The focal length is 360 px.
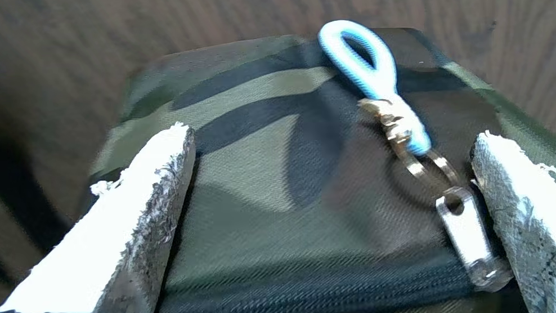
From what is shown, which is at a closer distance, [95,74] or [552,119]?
[95,74]

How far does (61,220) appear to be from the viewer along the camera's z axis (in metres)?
0.282

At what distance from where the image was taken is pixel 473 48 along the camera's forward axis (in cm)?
24.0

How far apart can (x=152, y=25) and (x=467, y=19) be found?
0.196 metres

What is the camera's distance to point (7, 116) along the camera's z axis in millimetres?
232

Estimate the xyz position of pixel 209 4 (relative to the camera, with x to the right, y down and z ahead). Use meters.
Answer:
(-0.038, -0.086, 0.209)

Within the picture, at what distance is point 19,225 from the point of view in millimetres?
278

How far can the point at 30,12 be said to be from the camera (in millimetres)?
202

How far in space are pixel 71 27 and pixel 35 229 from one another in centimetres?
16.1

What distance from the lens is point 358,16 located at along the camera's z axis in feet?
0.721

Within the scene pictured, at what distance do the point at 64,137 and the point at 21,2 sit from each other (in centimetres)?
8.2

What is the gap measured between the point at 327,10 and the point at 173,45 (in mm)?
94

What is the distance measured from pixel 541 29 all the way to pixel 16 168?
369 mm

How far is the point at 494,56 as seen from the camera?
9.64 inches

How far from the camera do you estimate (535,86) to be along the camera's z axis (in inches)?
10.38

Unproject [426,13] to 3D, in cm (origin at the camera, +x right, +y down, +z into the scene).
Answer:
(9.4, -9.0, 22.4)

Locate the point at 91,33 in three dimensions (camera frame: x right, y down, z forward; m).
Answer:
(-0.104, -0.069, 0.211)

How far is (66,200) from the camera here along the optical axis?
27.2 centimetres

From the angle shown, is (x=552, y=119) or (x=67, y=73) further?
(x=552, y=119)

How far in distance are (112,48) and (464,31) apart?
22.1 cm
